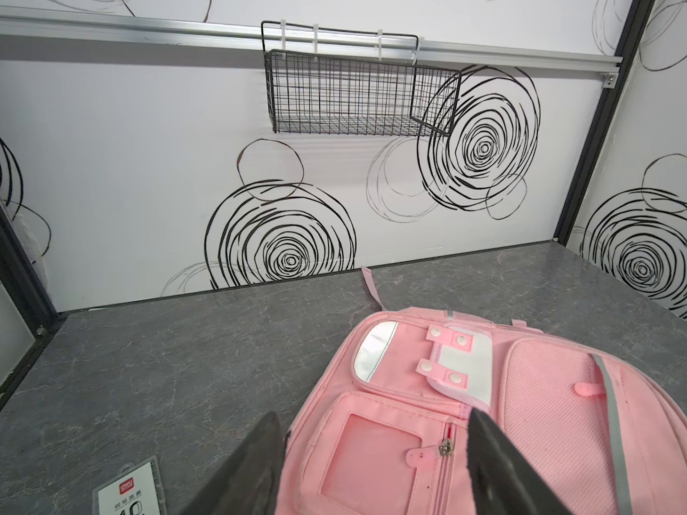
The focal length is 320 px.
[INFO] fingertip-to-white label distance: 39.1 cm
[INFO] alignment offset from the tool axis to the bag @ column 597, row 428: right 20.4 cm and down 18.3 cm
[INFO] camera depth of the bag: 28.8 cm
